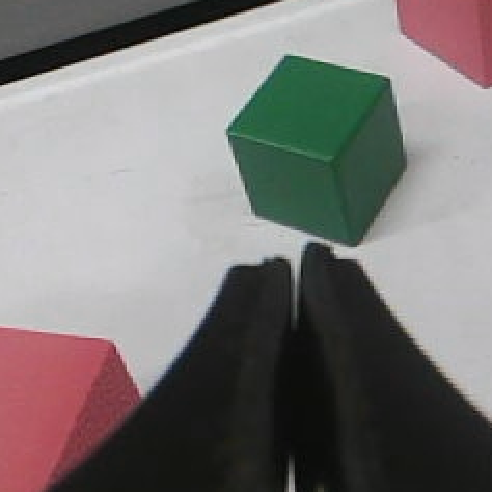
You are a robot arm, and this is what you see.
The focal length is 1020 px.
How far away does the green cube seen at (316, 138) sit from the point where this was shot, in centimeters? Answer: ~37.3 cm.
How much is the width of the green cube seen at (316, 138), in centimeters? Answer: ~7.0 cm.
